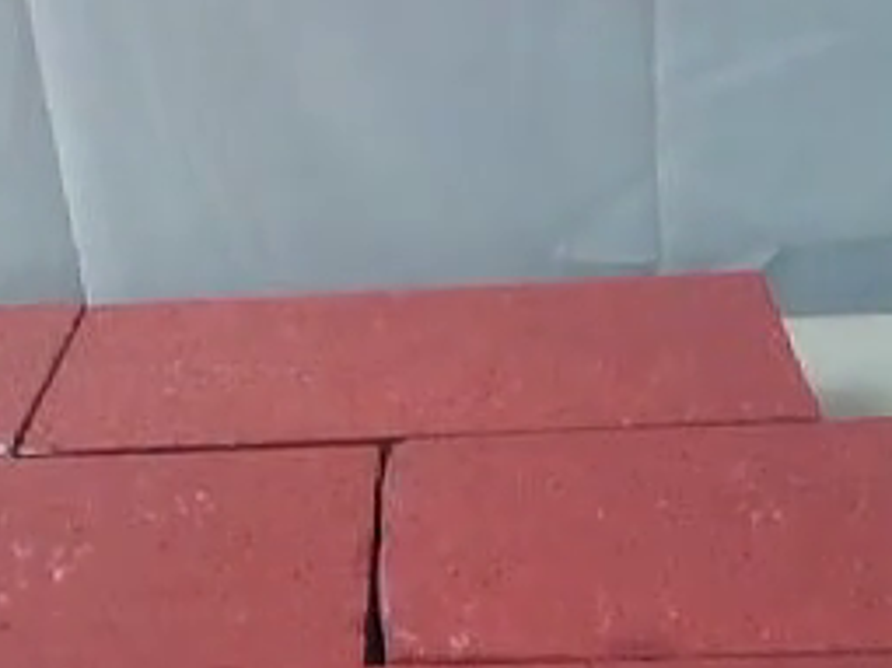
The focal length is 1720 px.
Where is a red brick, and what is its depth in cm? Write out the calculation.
Location: (592, 351)
Edge pixels: (54, 381), (788, 345)
Apparent size = √((788 − 54)² + (381 − 345)²) = 735 px
True size ≈ 23.1 cm
Distance from the camera = focal length × true size / apparent size = 1720 × 23.1 / 735 = 54.1 cm
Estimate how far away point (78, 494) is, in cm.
48.7
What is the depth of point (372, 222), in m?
0.693
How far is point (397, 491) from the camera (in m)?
0.476
